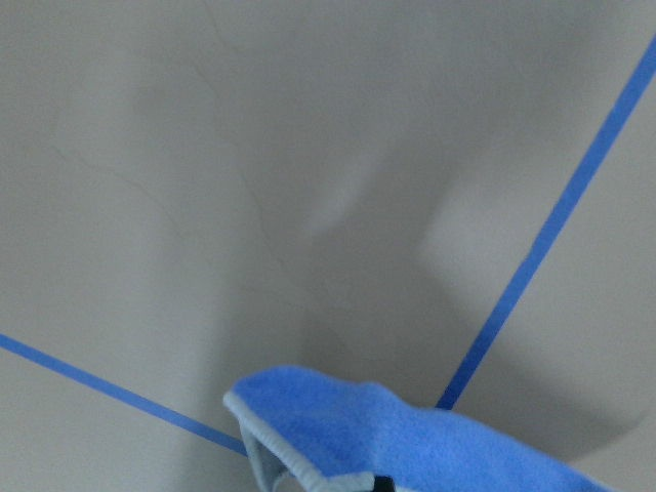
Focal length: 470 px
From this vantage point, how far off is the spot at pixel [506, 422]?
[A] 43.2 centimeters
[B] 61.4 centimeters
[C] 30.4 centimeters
[C]
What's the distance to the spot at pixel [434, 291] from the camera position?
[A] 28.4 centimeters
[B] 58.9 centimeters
[A]
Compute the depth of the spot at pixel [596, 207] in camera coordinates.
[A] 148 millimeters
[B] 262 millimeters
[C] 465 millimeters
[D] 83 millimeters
[B]
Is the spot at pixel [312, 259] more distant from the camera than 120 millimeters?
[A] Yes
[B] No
[A]
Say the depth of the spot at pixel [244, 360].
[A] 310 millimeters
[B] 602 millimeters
[A]
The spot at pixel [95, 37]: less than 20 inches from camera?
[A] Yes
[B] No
[A]
